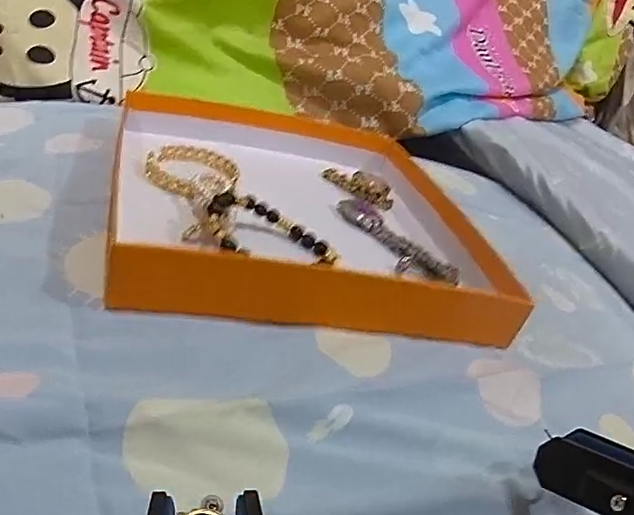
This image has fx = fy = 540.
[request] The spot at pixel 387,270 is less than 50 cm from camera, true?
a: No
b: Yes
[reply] b
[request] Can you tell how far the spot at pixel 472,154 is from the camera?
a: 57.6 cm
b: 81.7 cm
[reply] a
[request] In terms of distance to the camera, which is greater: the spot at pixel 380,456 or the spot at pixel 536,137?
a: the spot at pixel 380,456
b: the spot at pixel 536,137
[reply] b
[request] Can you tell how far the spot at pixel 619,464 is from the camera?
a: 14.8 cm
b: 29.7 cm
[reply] a
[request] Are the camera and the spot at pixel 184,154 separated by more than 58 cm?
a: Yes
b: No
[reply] b
